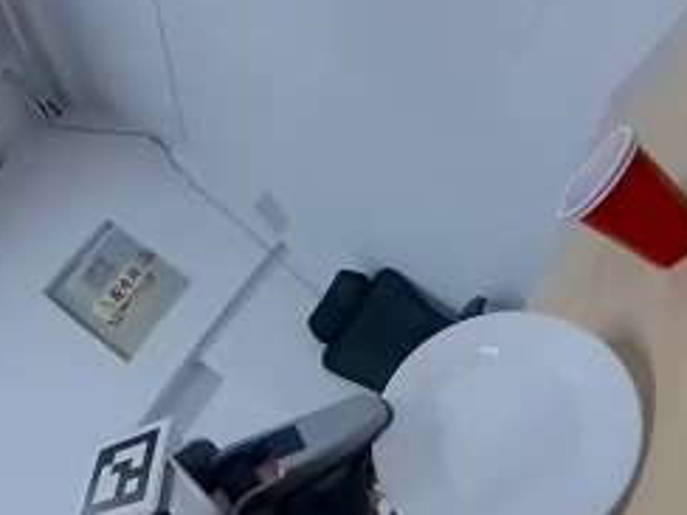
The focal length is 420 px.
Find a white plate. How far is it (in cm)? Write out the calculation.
Position in the image: (513, 434)
Edge pixels: (392, 407), (640, 444)
Size in the image = √((640 - 392)² + (444 - 407)²) = 251 px
Actual size ≈ 14.2 cm
Distance = focal length · actual size / size in the image = 420 · 14.2 / 251 = 23.8 cm
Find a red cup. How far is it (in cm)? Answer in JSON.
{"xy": [620, 195], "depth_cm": 23.8}
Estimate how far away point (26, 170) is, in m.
1.801
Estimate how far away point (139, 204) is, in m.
1.892
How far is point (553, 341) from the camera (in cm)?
24.1
